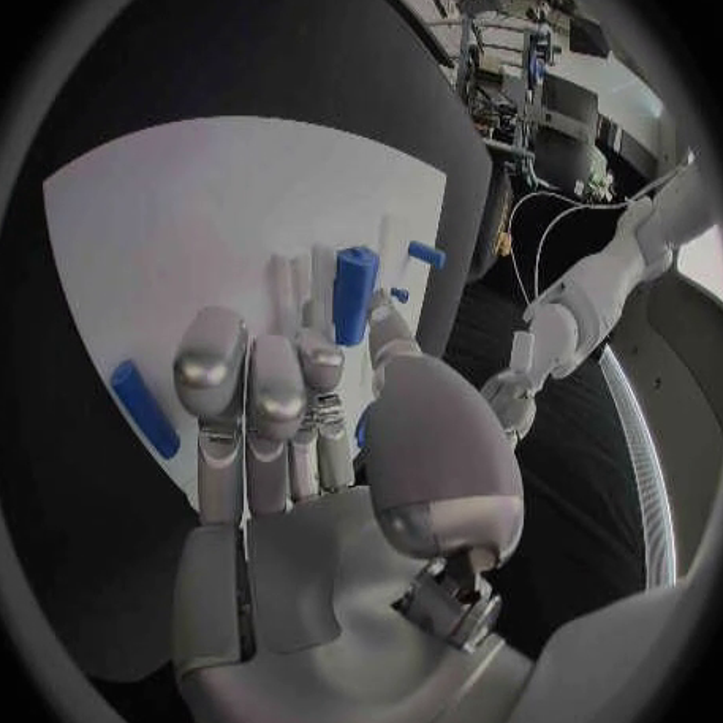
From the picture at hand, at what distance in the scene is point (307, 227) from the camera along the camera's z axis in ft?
0.414

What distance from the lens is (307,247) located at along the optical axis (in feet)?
0.436

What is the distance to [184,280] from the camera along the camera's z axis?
0.079 m

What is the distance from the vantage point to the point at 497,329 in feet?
5.665

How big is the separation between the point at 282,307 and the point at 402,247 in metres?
0.152

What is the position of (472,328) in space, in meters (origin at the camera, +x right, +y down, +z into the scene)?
(0.938, -0.227, 1.658)

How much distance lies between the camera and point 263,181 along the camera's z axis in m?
0.091

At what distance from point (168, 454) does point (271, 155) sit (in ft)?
0.472

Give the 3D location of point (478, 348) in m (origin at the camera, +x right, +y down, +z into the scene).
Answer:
(0.884, -0.079, 1.470)

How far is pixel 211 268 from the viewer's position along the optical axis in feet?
0.290

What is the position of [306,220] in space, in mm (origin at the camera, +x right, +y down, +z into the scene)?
(-35, -73, 123)

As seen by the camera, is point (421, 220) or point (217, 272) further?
point (421, 220)

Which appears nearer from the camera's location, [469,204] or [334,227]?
[334,227]

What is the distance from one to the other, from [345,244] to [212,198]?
102mm

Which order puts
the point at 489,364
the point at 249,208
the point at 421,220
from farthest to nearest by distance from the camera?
the point at 489,364
the point at 421,220
the point at 249,208

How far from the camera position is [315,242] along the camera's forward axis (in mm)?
136

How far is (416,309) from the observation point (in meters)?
0.345

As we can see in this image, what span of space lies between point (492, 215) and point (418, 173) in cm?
126.8

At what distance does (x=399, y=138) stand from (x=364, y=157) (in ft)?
0.197

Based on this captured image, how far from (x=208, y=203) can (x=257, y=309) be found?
5.8cm

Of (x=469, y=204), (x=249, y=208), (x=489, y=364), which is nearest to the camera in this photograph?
(x=249, y=208)

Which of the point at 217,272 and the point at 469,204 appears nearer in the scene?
the point at 217,272

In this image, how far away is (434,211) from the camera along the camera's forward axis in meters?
0.261
